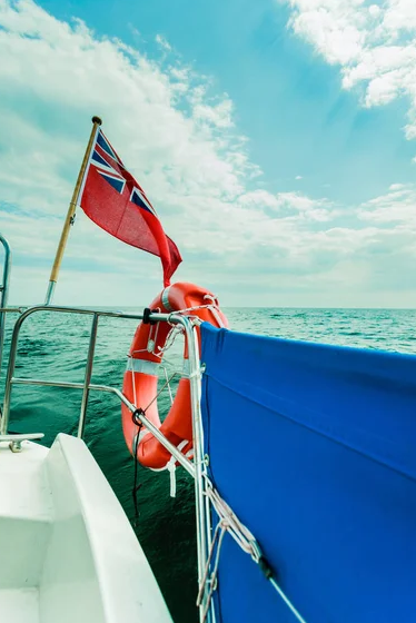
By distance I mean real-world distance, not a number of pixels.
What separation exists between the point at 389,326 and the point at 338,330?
28.2 ft

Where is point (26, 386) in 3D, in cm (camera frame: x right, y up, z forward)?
(-268, -110, 509)

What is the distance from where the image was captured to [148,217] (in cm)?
313

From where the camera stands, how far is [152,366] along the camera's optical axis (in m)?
2.93

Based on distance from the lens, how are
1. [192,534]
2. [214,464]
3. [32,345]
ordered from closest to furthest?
[214,464] < [192,534] < [32,345]

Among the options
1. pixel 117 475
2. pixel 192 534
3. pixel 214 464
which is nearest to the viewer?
pixel 214 464

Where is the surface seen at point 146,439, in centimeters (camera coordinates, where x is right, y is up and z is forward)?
(-43, -89, 239)

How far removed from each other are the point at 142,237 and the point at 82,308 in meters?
1.39

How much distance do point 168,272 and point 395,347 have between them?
379 inches

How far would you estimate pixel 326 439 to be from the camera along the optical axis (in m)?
0.60

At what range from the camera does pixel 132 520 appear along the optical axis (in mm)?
2222

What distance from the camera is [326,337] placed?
1271 cm

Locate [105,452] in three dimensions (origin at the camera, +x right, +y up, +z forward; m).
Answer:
(-0.93, -1.27, 3.13)

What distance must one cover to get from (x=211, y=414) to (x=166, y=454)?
51.3 inches

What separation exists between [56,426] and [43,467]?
2.26 metres

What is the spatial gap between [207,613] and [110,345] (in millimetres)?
10075

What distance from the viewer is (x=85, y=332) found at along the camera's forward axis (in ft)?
50.1

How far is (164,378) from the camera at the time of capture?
585 centimetres

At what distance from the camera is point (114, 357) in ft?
25.7

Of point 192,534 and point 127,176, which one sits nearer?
point 192,534

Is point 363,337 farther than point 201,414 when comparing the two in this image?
Yes

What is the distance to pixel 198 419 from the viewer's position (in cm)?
107
